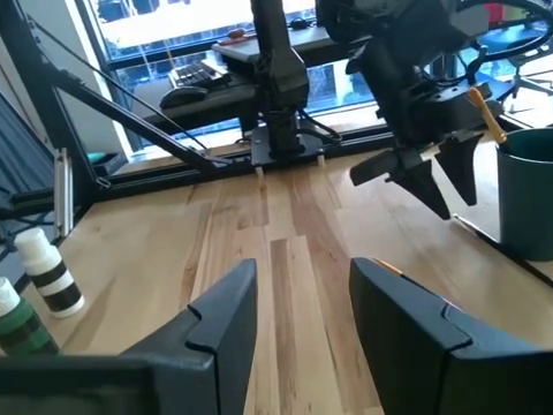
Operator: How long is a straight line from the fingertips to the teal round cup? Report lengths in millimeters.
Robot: 292 mm
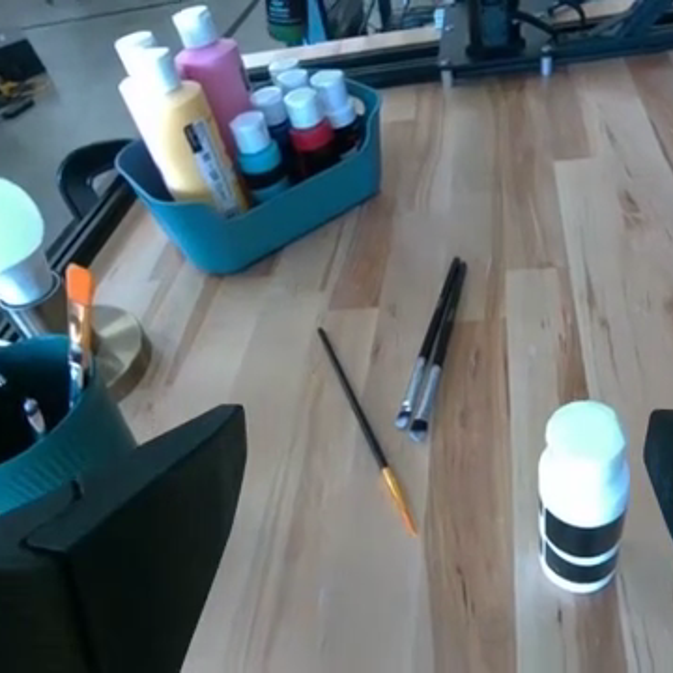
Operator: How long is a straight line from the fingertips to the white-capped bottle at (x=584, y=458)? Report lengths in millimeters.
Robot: 111 mm
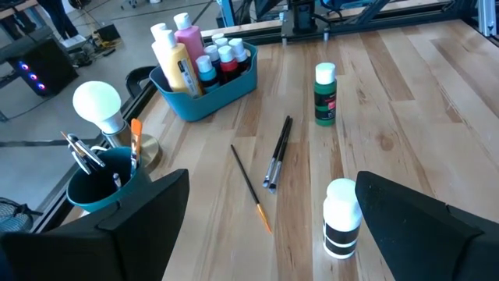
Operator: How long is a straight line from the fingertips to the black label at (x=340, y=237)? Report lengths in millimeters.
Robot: 158 mm
